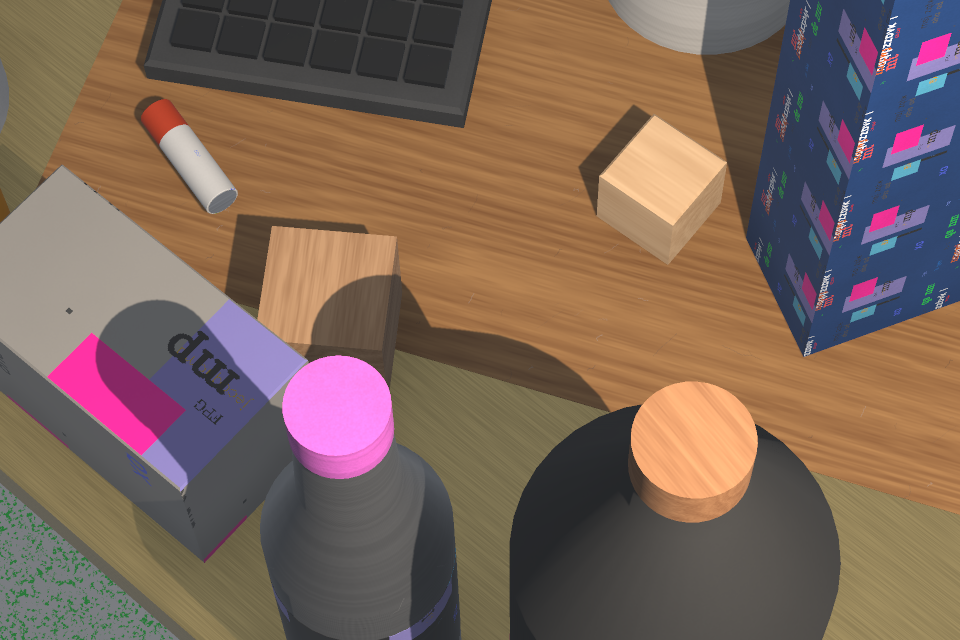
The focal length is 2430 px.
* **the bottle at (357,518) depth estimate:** 70.3 centimetres
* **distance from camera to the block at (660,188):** 91.8 centimetres
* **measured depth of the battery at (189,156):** 95.0 centimetres
